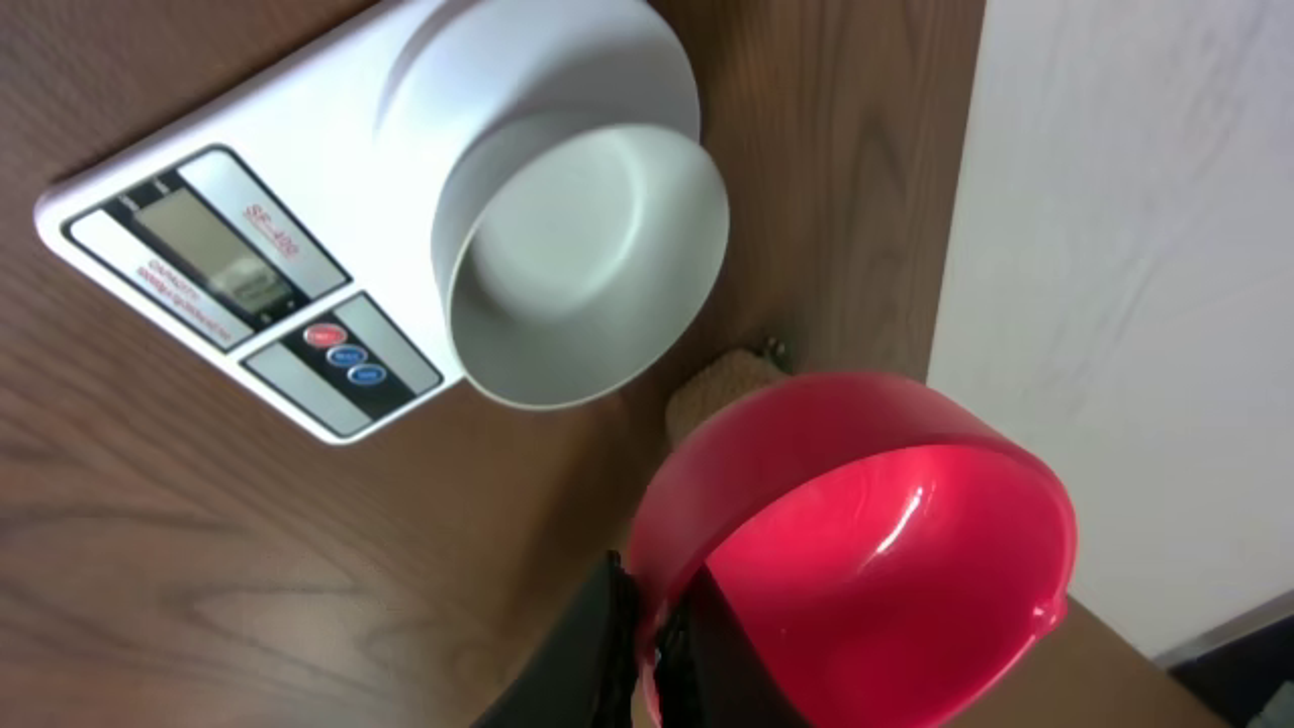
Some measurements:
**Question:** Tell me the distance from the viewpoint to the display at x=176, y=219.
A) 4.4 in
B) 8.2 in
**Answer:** B)

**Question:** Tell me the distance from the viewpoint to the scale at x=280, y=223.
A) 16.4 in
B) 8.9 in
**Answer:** B)

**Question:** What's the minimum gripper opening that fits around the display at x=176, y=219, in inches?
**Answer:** 0.7 in

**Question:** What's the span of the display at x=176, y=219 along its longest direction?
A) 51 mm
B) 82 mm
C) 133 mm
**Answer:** A)

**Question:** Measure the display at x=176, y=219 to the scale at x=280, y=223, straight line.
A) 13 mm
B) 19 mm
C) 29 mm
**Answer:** C)

